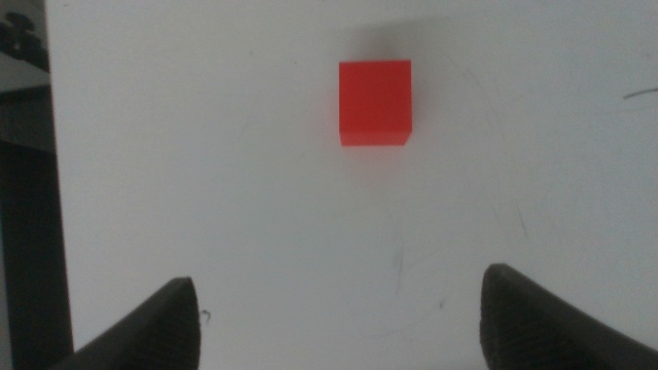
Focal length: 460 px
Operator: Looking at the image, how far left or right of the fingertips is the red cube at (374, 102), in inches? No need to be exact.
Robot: 1 inch to the right
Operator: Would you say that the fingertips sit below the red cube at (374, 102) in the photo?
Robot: yes
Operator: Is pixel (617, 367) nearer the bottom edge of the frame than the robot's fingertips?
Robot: yes
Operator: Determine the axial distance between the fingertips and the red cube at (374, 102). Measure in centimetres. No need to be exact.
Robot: 20 centimetres
